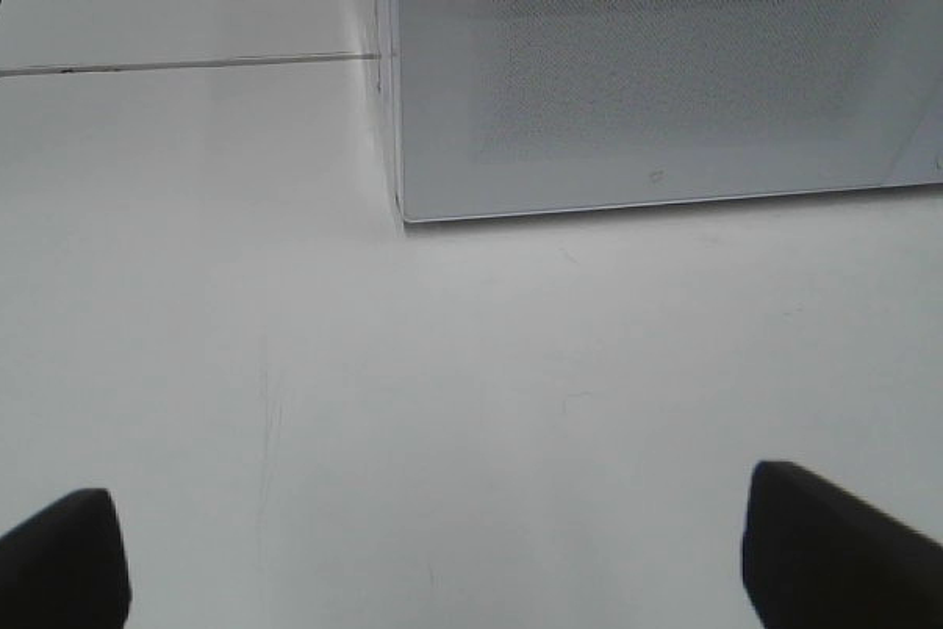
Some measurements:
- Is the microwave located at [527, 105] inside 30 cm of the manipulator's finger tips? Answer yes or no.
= No.
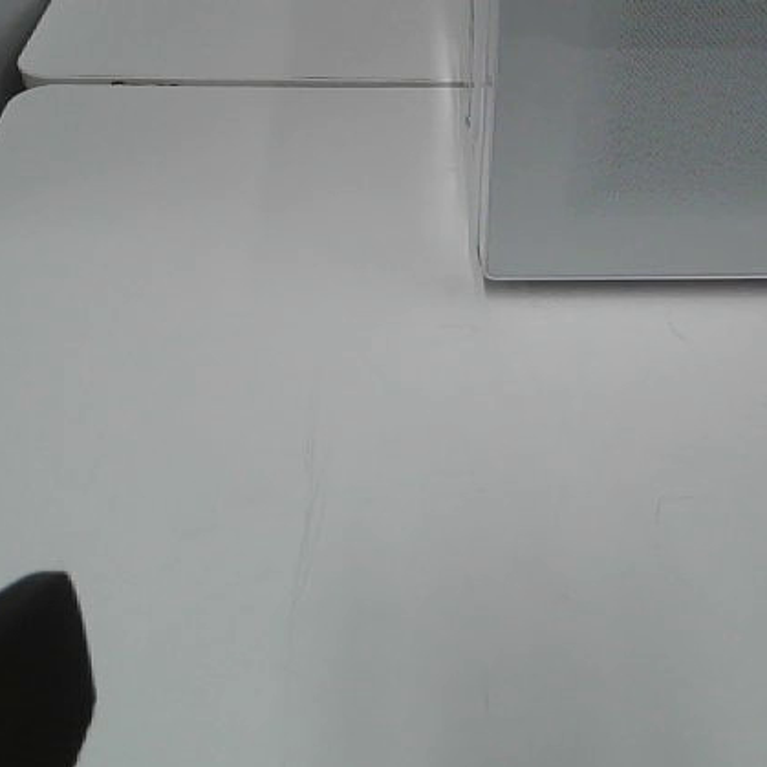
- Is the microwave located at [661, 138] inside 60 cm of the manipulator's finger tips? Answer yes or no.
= Yes.
